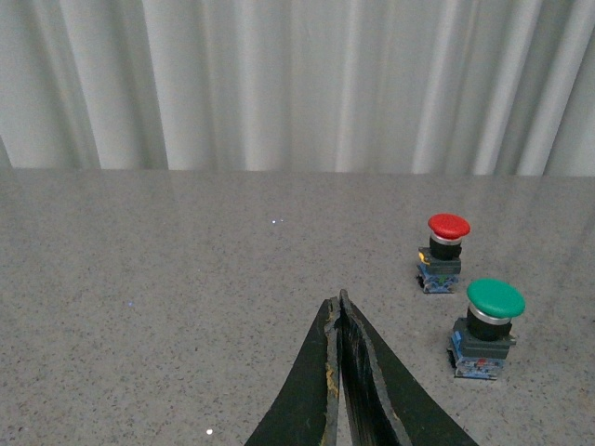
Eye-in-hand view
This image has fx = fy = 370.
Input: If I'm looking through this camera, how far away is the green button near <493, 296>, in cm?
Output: Maybe 26.2 cm.
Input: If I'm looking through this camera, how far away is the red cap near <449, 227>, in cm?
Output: Maybe 34.8 cm.
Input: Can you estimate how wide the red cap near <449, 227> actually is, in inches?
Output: The red cap near <449, 227>: about 1.4 in.
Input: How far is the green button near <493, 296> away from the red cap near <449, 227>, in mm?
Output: Somewhere around 100 mm.
